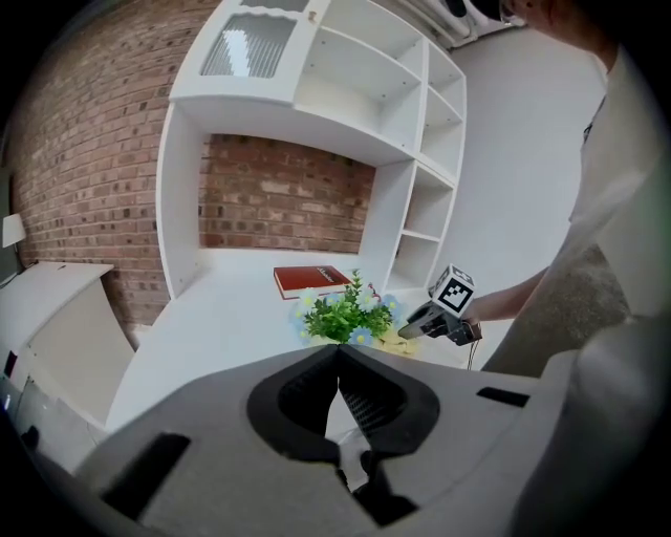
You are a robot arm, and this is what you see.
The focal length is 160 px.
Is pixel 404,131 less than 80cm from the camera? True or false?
true
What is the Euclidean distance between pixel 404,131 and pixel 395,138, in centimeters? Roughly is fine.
5
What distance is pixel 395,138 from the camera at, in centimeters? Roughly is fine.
49
